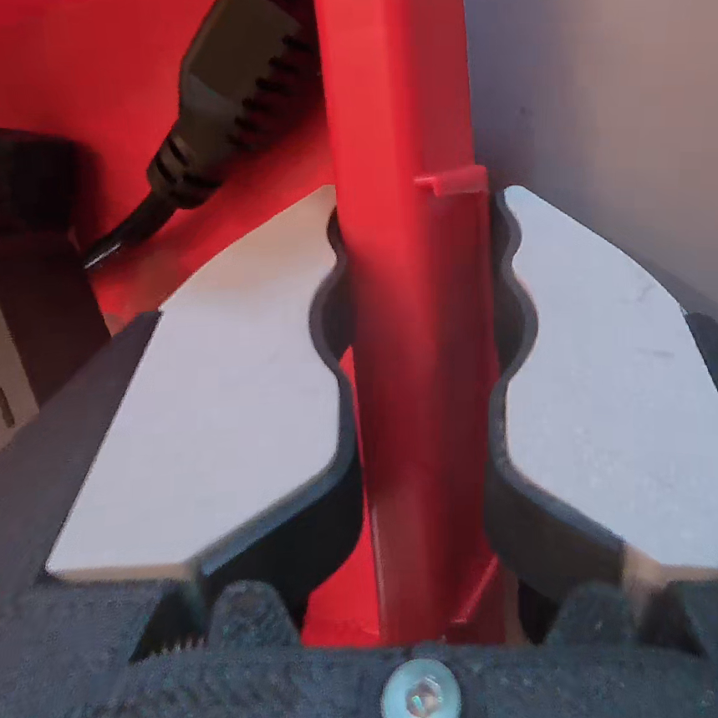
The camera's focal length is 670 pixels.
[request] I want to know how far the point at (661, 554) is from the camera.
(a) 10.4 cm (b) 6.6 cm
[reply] b
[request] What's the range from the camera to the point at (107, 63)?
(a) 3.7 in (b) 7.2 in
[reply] b
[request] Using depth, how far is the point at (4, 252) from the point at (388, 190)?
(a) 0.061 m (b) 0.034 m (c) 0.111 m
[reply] c
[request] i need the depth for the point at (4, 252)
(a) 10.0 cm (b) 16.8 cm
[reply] b
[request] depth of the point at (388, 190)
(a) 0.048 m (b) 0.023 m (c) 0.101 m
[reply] c
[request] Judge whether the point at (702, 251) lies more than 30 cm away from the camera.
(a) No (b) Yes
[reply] a
